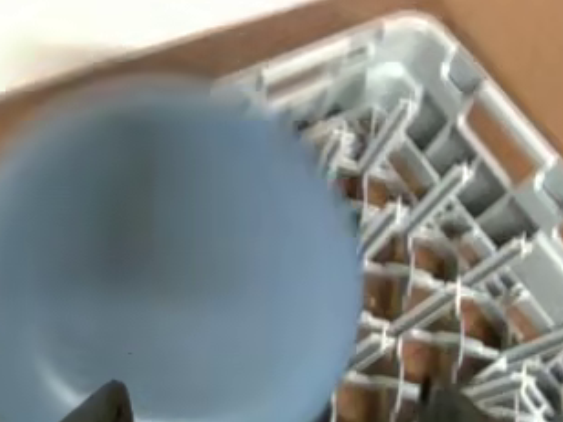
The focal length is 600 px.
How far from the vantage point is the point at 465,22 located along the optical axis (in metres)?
0.545

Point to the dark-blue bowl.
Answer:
(158, 289)

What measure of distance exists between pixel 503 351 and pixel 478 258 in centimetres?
6.8

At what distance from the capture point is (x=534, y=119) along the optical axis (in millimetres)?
522

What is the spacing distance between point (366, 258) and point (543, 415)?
14.9cm

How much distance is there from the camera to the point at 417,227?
418 millimetres

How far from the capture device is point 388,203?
1.401 feet

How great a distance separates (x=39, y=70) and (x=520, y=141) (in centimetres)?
32.6

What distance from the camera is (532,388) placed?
1.252ft

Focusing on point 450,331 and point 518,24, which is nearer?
point 450,331

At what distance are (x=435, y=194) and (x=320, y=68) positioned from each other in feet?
0.407

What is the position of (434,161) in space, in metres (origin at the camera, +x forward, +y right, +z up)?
(0.439, 0.111, 0.036)

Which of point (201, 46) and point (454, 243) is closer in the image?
point (454, 243)

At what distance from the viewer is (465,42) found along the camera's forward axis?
0.541 m

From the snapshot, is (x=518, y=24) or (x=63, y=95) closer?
(x=63, y=95)

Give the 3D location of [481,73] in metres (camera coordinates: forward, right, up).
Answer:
(0.375, 0.125, 0.086)

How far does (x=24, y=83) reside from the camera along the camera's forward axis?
0.415m

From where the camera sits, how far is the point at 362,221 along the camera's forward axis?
0.411m
